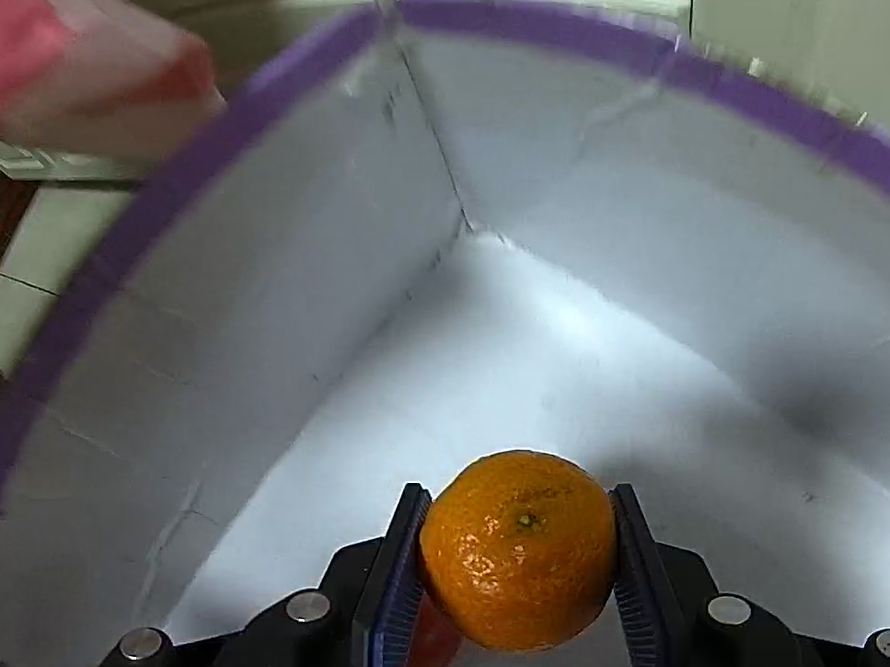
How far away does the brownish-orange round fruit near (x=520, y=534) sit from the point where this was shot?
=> roughly 9.5 cm
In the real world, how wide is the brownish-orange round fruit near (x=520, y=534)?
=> roughly 3.6 cm
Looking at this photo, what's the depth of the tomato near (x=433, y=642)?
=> roughly 15.2 cm
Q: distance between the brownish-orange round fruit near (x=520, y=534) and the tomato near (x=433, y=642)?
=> roughly 8.2 cm
